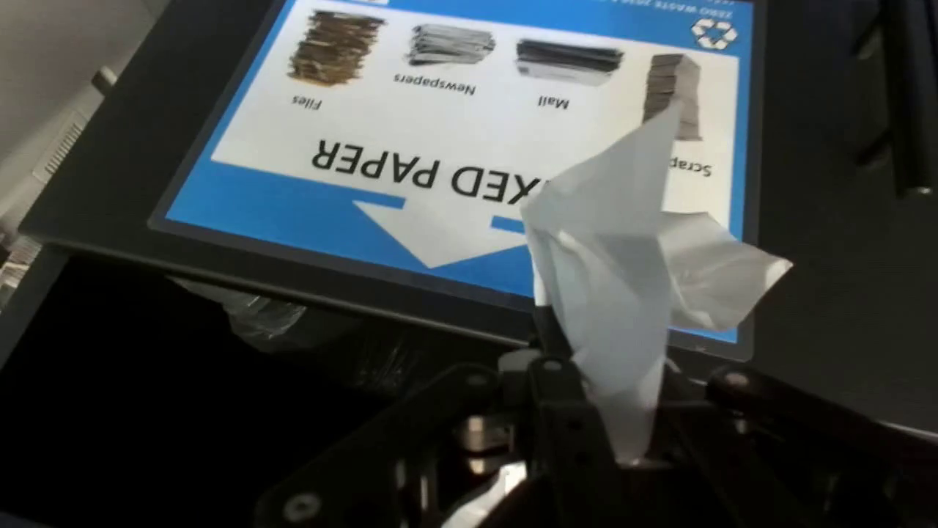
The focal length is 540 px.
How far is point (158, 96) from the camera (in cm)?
31.5
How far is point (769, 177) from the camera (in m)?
0.281
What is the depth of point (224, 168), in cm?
29.1
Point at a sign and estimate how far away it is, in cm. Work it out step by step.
Location: (418, 105)
Edges: (204, 148), (746, 148)
Apparent size = 746 - 204 = 542 px
Real size: about 29.5 cm
Depth = focal length * real size / apparent size = 540 * 29.5 / 542 = 29.4 cm
